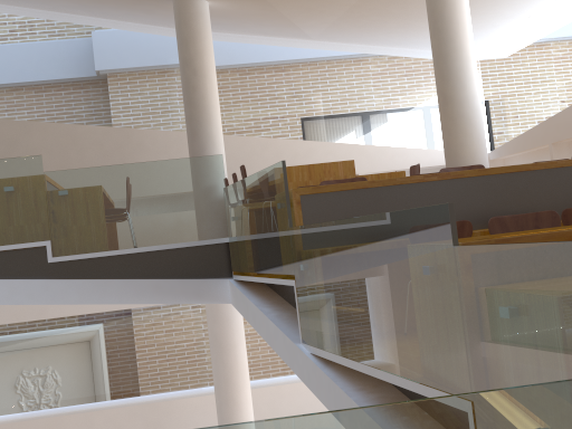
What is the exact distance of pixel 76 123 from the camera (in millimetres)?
13591

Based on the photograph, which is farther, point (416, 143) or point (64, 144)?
point (416, 143)

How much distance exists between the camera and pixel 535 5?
37.7 ft

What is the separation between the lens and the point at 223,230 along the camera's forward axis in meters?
9.10

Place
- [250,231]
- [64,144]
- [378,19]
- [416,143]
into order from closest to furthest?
[250,231]
[378,19]
[64,144]
[416,143]

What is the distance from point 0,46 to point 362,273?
32.1 feet

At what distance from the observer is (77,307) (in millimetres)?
13269

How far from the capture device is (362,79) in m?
14.2

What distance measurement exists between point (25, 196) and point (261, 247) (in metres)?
2.52

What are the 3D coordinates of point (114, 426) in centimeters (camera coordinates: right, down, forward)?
(-226, 279, 1328)

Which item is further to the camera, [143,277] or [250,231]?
[143,277]

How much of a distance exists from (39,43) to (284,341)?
8088 mm

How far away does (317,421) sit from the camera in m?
2.70

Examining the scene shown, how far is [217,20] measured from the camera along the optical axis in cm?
1302

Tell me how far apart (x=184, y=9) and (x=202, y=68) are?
2.43 ft

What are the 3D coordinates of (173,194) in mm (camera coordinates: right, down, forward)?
(-1020, -180, 9043)

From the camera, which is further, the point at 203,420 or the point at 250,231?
the point at 203,420

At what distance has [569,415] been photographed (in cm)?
274

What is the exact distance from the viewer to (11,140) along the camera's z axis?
13.2 metres

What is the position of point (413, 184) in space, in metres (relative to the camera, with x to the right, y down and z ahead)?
(0.87, -0.20, 6.73)

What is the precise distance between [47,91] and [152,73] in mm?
1439

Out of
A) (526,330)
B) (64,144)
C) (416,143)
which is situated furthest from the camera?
(416,143)

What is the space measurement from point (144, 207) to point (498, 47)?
6.61 meters
